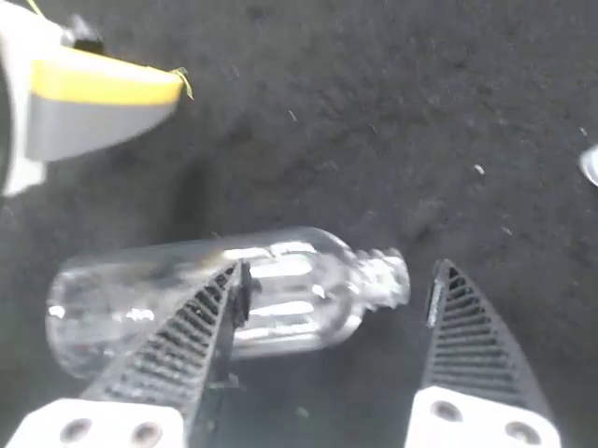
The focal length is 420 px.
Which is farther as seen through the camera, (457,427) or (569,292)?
(569,292)

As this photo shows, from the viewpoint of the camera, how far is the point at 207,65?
19.3 centimetres

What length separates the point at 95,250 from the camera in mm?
177

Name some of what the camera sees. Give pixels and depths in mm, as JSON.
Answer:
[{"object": "bottle", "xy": [291, 291], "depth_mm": 156}]

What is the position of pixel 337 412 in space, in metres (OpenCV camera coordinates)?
(0.016, 0.069, 0.153)

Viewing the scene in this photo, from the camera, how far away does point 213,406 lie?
92mm

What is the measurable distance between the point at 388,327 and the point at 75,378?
0.400ft

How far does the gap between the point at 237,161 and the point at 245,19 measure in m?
0.070

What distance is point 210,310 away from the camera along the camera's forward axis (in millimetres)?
108

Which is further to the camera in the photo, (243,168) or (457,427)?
(243,168)

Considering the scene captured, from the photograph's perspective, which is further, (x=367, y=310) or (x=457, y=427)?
(x=367, y=310)

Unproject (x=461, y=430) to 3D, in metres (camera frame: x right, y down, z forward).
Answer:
(0.028, 0.035, 0.071)

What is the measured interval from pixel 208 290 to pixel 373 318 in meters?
0.072

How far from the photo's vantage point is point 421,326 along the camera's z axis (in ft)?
0.514

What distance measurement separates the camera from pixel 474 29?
0.185 m

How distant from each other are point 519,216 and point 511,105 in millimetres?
47

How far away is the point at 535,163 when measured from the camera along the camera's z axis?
0.167 metres

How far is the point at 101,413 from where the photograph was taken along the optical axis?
0.075 m
